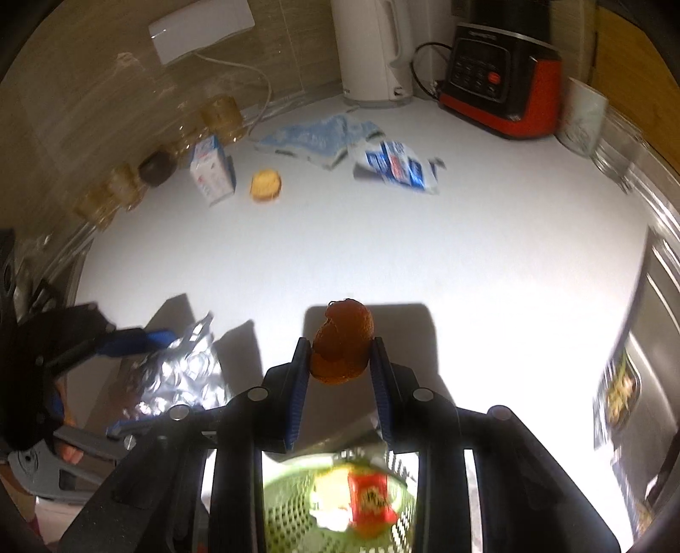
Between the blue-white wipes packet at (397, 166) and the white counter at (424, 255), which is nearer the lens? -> The white counter, by the look of it.
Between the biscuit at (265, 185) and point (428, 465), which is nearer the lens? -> Point (428, 465), by the look of it.
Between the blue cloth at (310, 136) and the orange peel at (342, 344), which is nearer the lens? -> The orange peel, by the look of it.
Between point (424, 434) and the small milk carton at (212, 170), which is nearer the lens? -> Point (424, 434), by the look of it.
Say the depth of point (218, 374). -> Maybe 12.4 cm.
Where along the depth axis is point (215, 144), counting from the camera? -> 30.2 cm, roughly.
